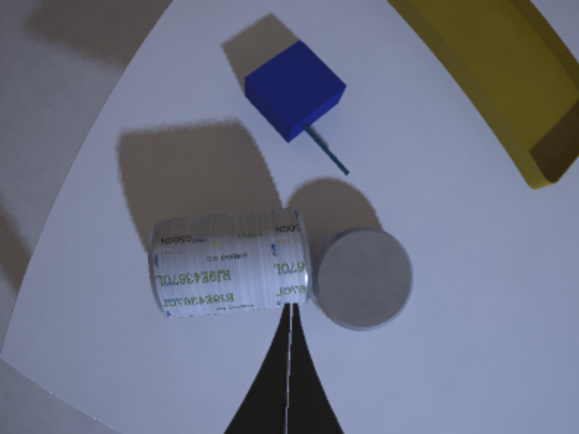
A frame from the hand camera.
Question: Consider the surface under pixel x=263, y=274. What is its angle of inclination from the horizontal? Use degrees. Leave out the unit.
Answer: 17

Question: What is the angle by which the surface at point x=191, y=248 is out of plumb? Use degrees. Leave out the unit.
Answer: 72

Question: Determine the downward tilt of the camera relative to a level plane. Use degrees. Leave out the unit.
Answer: 80

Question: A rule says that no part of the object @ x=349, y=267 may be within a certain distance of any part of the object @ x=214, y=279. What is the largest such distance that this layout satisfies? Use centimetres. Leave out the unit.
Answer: 0.5

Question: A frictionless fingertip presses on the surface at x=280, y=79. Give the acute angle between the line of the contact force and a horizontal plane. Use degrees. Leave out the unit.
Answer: 90

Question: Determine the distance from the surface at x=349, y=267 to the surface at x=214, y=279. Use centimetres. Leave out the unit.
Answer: 10.7

